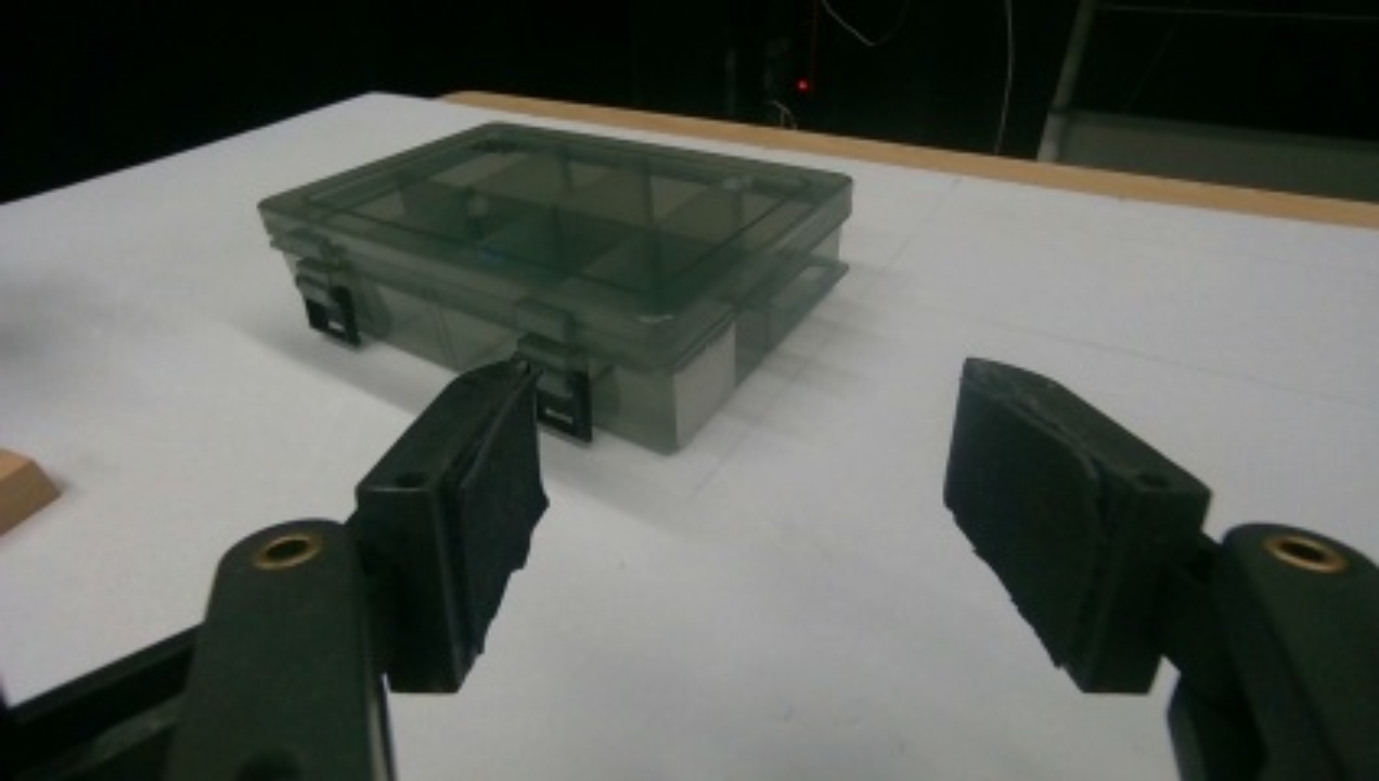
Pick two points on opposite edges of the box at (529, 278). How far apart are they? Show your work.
Actual size ≈ 20.7 cm
Opposite edges: (272, 238), (799, 320)
Apparent size = √((799 − 272)² + (320 − 238)²) = 533 px
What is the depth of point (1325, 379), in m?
0.234
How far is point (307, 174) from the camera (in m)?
0.454
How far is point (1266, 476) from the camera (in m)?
0.199
